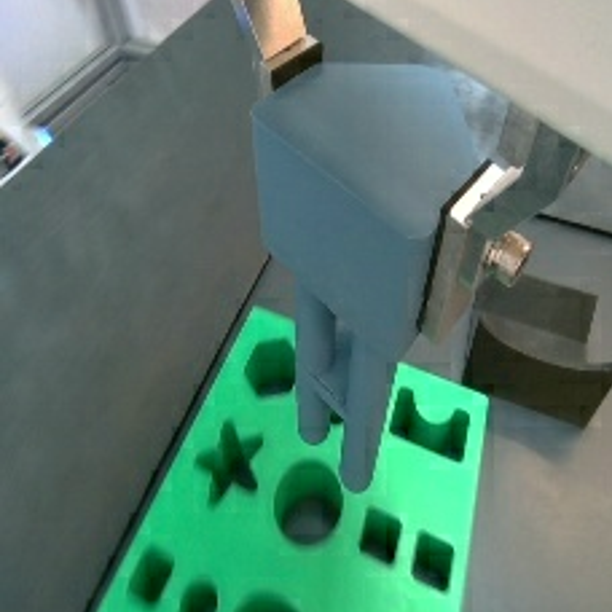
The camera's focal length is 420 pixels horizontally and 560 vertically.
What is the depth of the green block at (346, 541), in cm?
30.6
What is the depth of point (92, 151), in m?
0.374
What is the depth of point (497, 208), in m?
0.107
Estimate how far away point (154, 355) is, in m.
0.395
